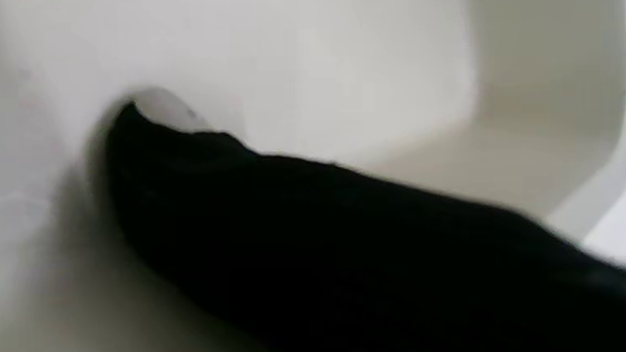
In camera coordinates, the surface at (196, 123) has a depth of 13.1 cm.
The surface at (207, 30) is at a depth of 13.2 cm.
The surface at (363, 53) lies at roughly 17.7 cm from the camera.
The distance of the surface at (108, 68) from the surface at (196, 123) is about 2.9 cm.
